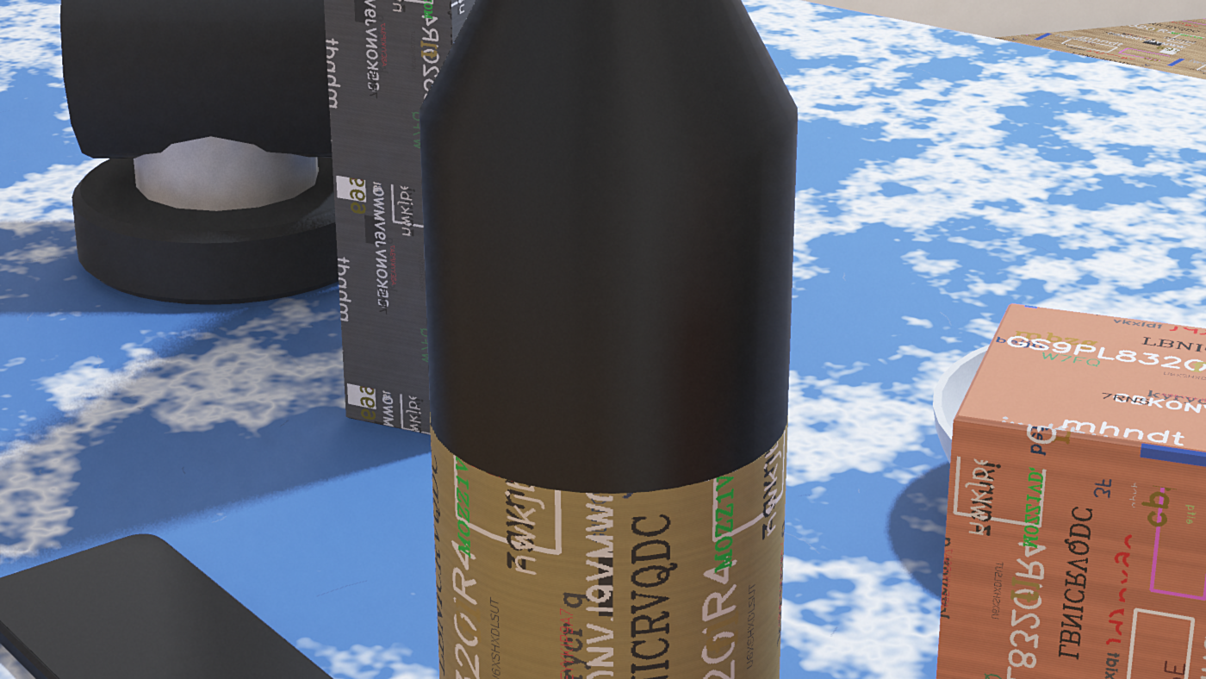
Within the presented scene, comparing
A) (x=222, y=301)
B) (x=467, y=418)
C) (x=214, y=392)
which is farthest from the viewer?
(x=222, y=301)

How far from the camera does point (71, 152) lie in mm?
1209

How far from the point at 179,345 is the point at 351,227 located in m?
0.140

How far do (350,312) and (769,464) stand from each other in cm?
37.8

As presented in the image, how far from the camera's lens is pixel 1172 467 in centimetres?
41.9

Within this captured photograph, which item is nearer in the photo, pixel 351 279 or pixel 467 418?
pixel 467 418

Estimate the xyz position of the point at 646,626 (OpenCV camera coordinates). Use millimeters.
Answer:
(10, 68, 537)

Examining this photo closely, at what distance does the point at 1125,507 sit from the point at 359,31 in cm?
47.9

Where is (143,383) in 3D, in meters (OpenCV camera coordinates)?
(-0.190, 0.018, 0.944)

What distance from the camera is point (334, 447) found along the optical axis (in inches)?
35.03

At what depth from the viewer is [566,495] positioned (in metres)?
0.524

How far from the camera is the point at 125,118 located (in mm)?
1003

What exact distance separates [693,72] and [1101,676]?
15.5cm

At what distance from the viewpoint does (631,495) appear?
1.714ft

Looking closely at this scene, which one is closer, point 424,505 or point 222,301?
point 424,505

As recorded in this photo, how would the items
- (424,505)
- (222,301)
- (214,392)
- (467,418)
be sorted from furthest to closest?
(222,301), (214,392), (424,505), (467,418)

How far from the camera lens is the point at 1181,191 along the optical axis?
1.150 metres

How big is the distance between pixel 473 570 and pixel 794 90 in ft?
2.613

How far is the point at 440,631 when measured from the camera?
57.5 cm

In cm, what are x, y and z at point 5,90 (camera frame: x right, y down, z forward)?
(-34.2, -14.2, 130.7)

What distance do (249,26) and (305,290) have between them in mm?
123

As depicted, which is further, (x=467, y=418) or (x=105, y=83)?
(x=105, y=83)

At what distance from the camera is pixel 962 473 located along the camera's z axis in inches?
17.09
